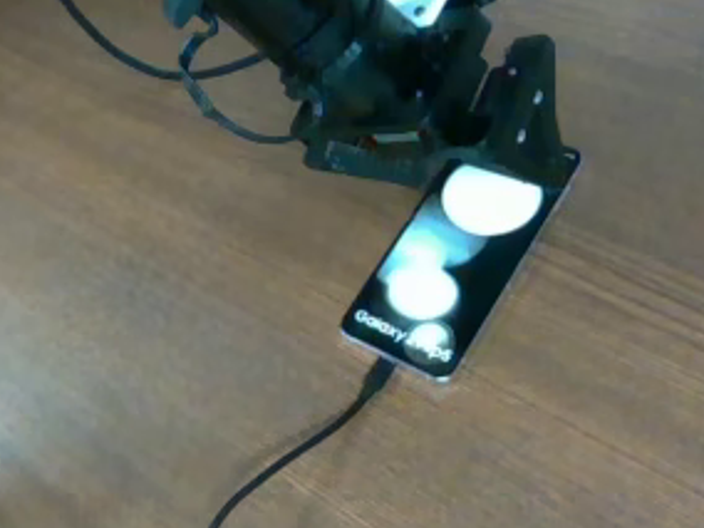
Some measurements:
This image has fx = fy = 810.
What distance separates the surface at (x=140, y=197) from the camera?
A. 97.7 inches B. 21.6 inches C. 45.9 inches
B. 21.6 inches
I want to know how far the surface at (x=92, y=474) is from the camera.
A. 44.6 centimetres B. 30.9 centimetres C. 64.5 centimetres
A. 44.6 centimetres
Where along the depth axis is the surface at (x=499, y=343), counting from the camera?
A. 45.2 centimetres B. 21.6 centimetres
A. 45.2 centimetres
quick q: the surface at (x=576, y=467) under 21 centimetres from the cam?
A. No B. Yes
A. No
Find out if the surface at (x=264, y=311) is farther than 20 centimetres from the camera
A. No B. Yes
B. Yes
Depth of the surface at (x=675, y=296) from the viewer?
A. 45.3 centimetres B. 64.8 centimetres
A. 45.3 centimetres
